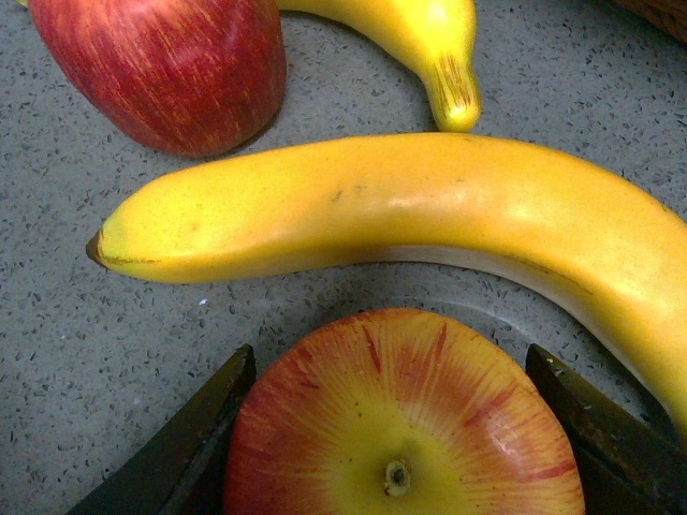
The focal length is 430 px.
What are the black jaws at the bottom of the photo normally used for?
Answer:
Gripping and holding objects
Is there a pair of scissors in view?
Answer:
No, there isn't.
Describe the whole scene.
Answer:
Two apples and two yellow bananas are on a grey speckled surface. One apple is at the bottom between black gripper jaws, and the other is at the upper left. Part of a brown object shows in the top right corner.
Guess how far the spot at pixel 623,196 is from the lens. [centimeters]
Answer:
roughly 11.0 centimetres
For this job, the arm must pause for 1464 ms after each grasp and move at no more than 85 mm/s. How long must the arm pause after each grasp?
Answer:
The arm must pause for 1464 ms after each grasp.
